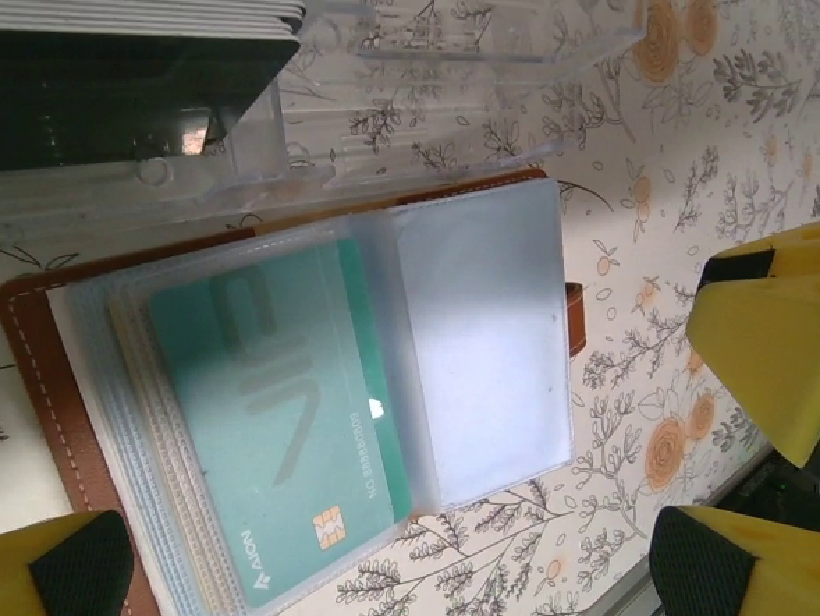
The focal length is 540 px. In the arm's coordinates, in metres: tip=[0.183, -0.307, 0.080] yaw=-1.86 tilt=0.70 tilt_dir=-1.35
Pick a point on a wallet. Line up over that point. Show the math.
Wallet: pixel (22, 305)
Where the gripper would land: (259, 450)
Gap right in the image ~ -0.047 m
Gap up in the image ~ 0.039 m
Image right, in the arm's axes = (cos(yaw), sin(yaw)) = (cos(-1.86), sin(-1.86)) = (-0.285, -0.958)
Image up, in the arm's axes = (-sin(yaw), cos(yaw)) = (0.958, -0.285)
Move = gap right * image right + gap up * image up = -0.047 * (-0.285, -0.958) + 0.039 * (0.958, -0.285) = (0.051, 0.034) m
Target = tip + move = (0.183, -0.307) + (0.051, 0.034) = (0.234, -0.273) m
Distance to move = sqrt(0.051**2 + 0.034**2) = 0.061 m
Lined up to begin with (within 0.02 m)? 0.061 >= 0.02, so no
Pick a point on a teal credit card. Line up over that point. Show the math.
Teal credit card: pixel (270, 349)
Where the gripper would land: (259, 450)
Gap right in the image ~ 0.004 m
Gap up in the image ~ 0.026 m
Image right, in the arm's axes = (cos(yaw), sin(yaw)) = (cos(-1.86), sin(-1.86)) = (-0.285, -0.958)
Image up, in the arm's axes = (-sin(yaw), cos(yaw)) = (0.958, -0.285)
Move = gap right * image right + gap up * image up = 0.004 * (-0.285, -0.958) + 0.026 * (0.958, -0.285) = (0.024, -0.011) m
Target = tip + move = (0.183, -0.307) + (0.024, -0.011) = (0.207, -0.318) m
Distance to move = sqrt(0.024**2 + (-0.011)**2) = 0.026 m
Lined up to begin with (within 0.02 m)? 0.026 >= 0.02, so no
